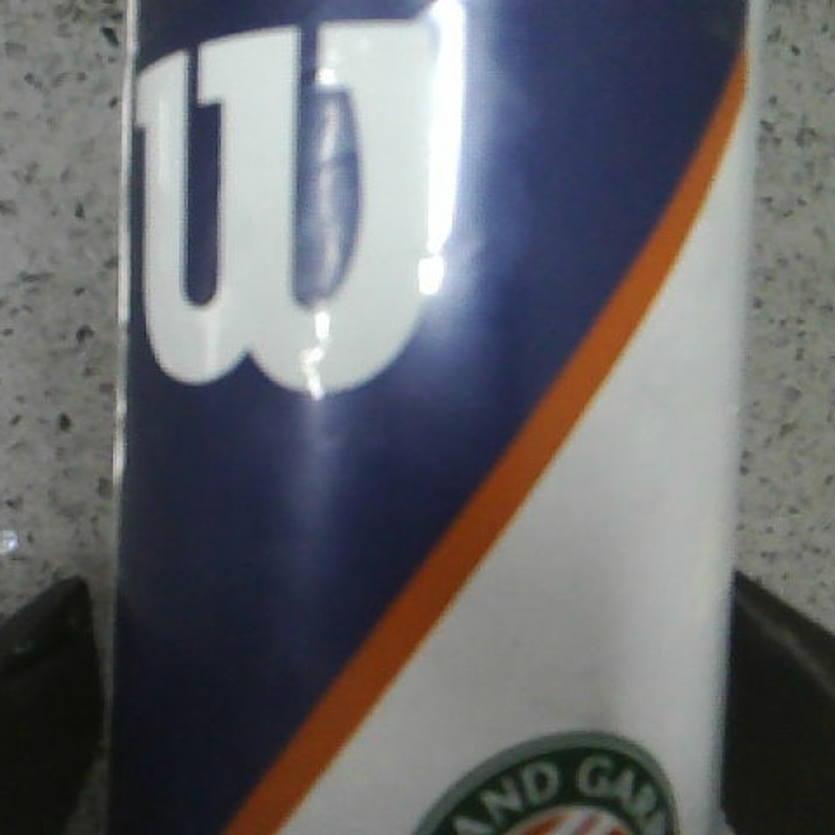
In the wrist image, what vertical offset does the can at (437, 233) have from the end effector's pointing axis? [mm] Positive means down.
-59
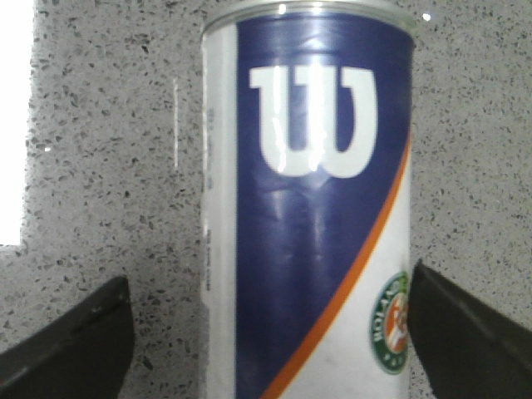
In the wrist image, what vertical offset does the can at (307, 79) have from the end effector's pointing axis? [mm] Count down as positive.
-61
